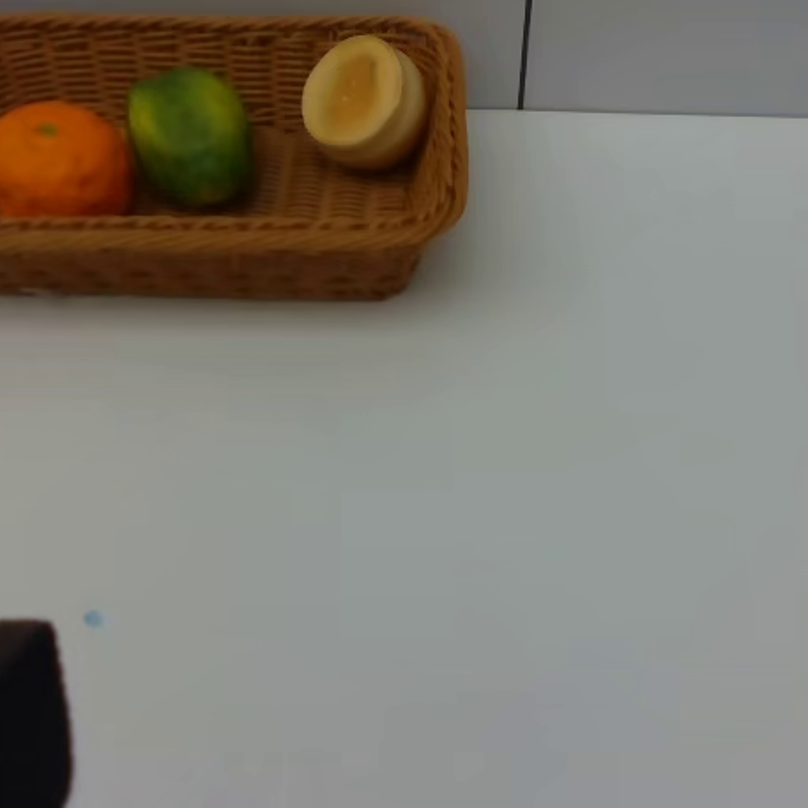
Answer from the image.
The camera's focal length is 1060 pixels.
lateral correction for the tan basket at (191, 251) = left
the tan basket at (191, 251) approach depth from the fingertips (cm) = 36.2
